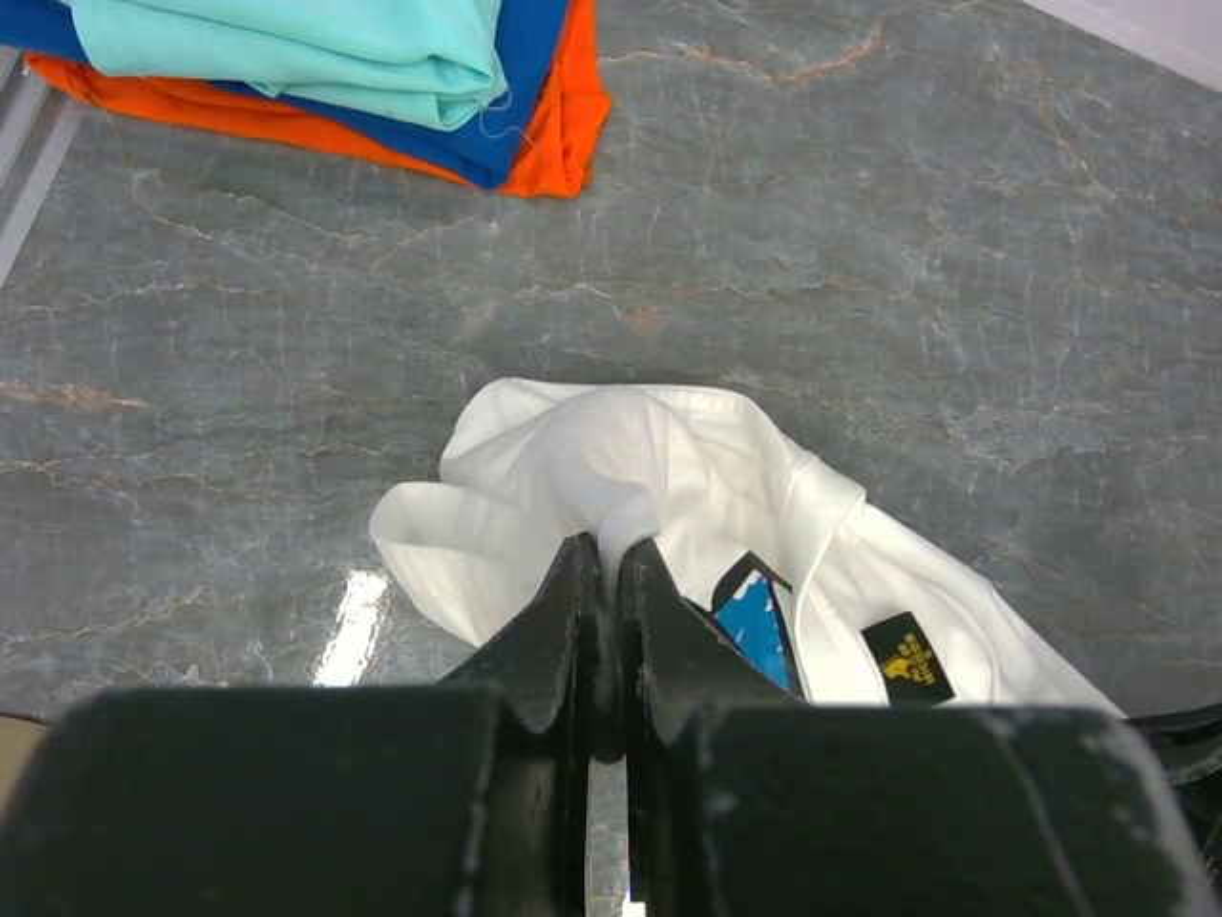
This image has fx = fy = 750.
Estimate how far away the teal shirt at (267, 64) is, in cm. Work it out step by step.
Physical size ~ 15.1 cm
Edges: (94, 64), (499, 64)
Apparent size = 499 - 94 = 405 px
Distance = focal length * physical size / apparent size = 750 * 15.1 / 405 = 28.0 cm
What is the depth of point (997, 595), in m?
0.36
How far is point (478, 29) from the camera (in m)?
0.30
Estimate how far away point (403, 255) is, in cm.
34.1
